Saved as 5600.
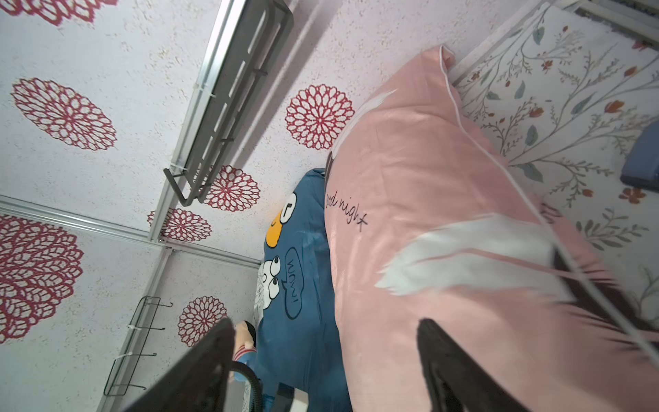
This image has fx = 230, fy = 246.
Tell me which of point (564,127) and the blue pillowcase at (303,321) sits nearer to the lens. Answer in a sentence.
That's point (564,127).

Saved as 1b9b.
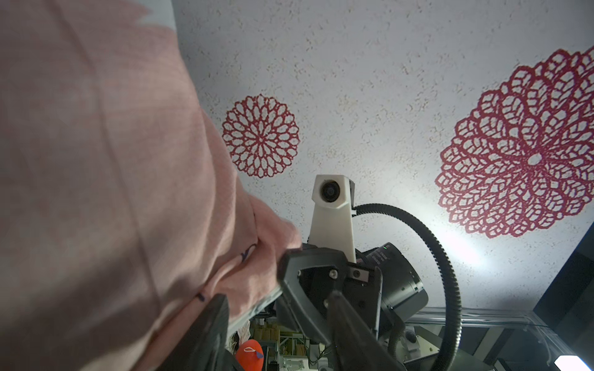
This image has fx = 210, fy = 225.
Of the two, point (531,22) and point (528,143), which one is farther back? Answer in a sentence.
My answer is point (528,143).

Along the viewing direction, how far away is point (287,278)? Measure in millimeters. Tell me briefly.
Depth: 132 mm.

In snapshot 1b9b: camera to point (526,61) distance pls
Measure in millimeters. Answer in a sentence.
Its depth is about 387 mm.

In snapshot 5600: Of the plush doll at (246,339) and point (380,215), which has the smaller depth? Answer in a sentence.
Point (380,215) is closest.

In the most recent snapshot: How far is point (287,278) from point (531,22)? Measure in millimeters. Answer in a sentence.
My estimate is 591 mm.

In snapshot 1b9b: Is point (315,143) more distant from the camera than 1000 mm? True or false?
False

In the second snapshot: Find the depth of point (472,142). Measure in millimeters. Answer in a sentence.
That's 444 mm.

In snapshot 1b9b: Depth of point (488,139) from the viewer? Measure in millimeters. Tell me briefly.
Looks like 439 mm.

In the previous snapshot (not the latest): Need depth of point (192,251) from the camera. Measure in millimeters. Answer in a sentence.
I'd say 941 mm.

